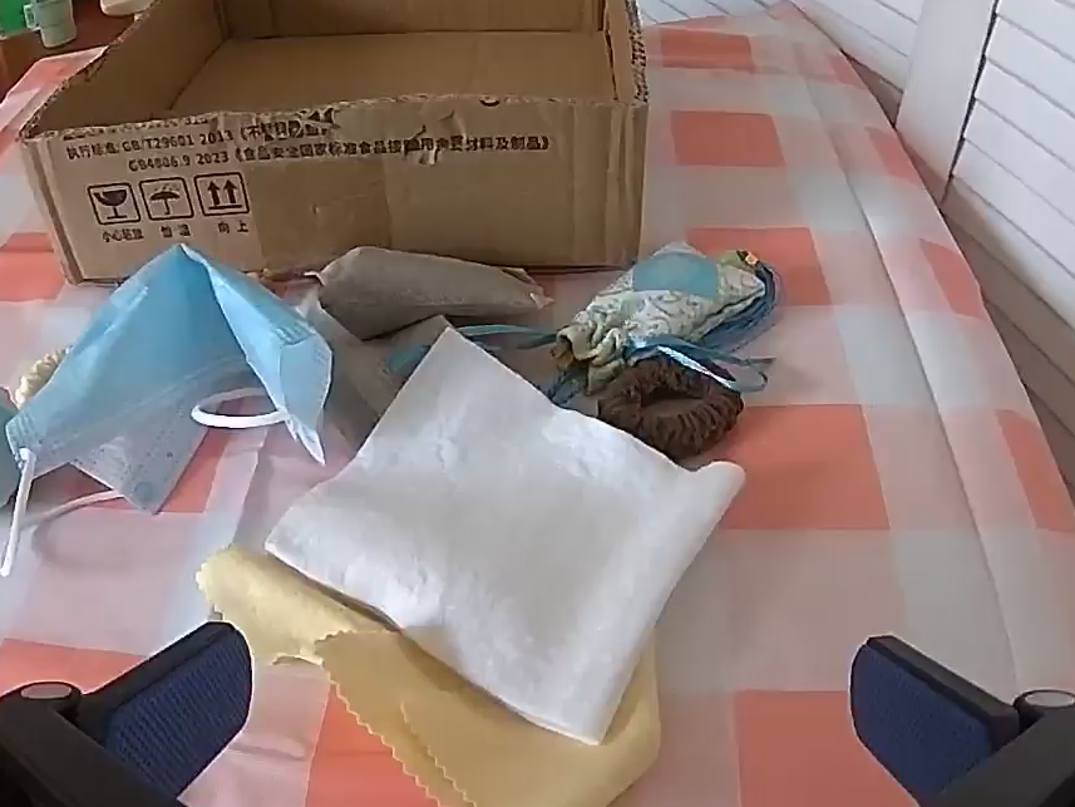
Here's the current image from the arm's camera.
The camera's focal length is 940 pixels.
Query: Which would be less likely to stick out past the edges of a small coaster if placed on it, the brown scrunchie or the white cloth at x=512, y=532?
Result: the brown scrunchie
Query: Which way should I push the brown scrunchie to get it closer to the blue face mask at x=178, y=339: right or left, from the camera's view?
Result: left
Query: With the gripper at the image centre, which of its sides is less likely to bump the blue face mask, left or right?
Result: right
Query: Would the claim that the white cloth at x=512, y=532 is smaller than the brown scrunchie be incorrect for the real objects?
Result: yes
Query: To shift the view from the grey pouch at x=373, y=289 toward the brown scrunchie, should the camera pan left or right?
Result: right
